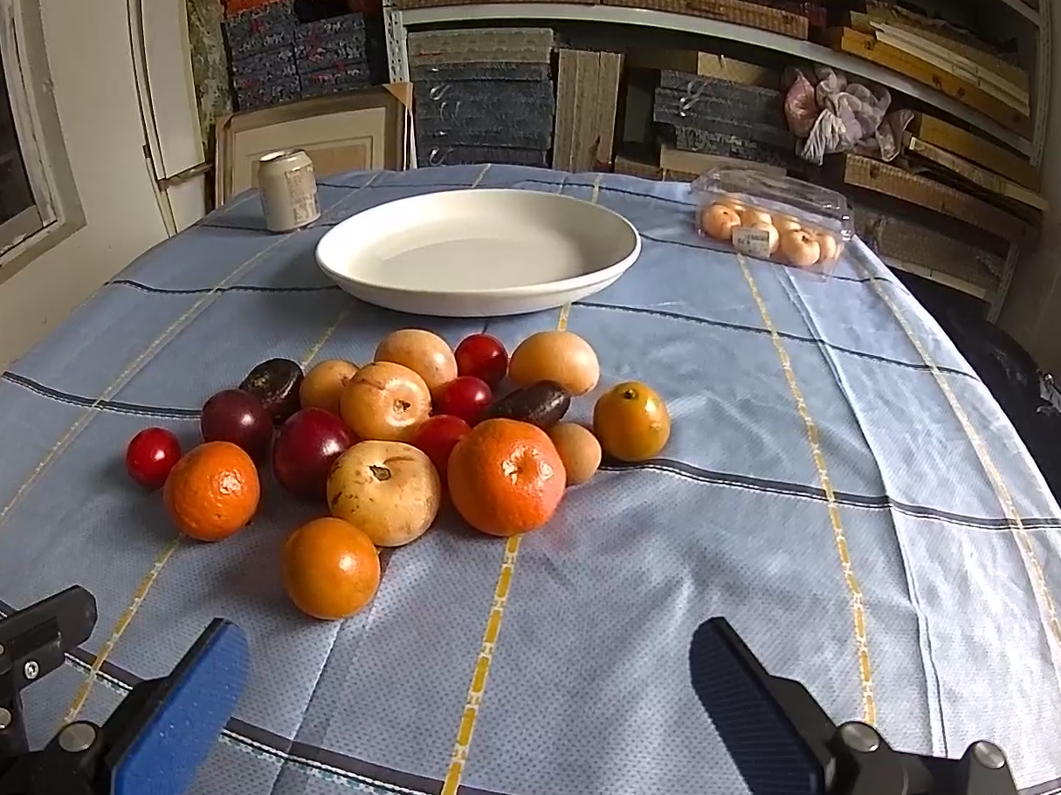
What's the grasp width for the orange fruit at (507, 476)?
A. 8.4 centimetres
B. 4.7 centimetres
B.
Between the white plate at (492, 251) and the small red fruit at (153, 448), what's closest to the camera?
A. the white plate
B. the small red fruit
B.
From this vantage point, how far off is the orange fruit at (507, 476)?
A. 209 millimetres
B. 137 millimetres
A.
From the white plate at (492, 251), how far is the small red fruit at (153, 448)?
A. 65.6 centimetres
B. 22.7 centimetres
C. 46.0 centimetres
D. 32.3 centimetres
D.
